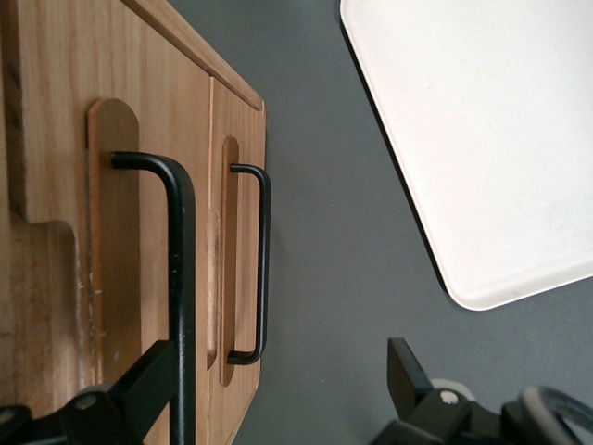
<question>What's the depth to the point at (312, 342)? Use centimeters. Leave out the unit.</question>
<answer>43.6</answer>
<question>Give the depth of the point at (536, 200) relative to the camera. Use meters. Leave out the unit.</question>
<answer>0.380</answer>
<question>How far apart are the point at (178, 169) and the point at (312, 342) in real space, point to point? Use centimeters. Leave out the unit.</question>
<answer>34.1</answer>
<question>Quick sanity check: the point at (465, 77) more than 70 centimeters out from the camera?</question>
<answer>nope</answer>
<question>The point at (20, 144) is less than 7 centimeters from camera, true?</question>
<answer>nope</answer>
